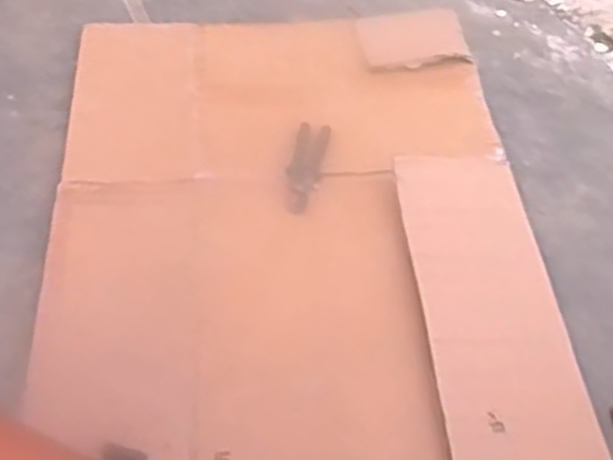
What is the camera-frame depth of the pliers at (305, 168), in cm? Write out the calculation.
Opposite edges: (314, 127), (292, 213)
Physical size across the line of sight ~ 14.2 cm
Size in the image = sqrt((314 - 292)**2 + (213 - 127)**2) = 89 px
Focal length ~ 770 px
Distance = focal length * physical size / size in the image = 770 * 14.2 / 89 = 122.9 cm
